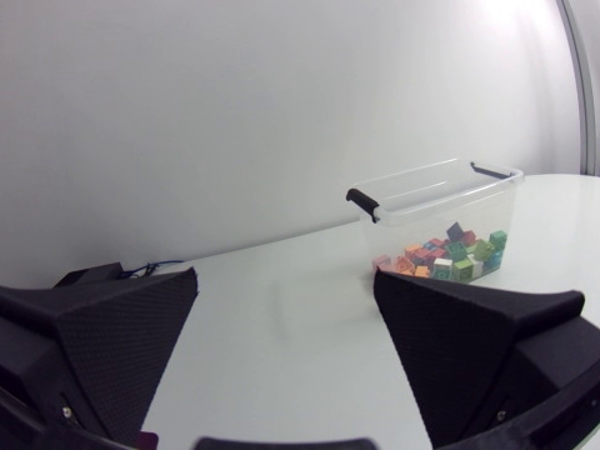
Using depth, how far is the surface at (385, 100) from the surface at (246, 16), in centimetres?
44.0 centimetres
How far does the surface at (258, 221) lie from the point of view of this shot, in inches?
30.7 inches
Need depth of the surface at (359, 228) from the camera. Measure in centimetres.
75.2 centimetres
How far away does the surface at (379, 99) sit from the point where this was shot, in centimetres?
70.2 centimetres
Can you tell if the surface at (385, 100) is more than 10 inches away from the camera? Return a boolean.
true
